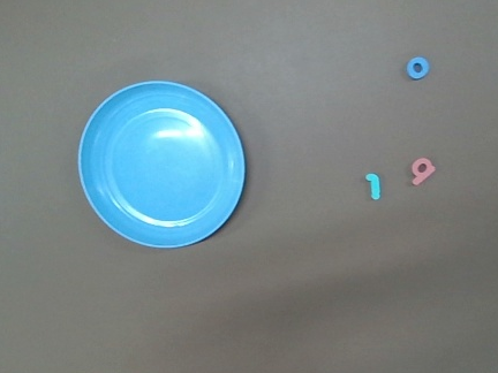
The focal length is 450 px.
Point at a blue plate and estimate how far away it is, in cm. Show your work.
Location: (161, 155)
Opposite edges: (78, 164), (243, 164)
Apparent size = 243 − 78 = 165 px
Real size ≈ 19.6 cm
Distance = focal length × real size / apparent size = 450 × 19.6 / 165 = 53.5 cm
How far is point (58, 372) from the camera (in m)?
0.602
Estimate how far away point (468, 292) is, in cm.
58.7
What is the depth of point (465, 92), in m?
0.540
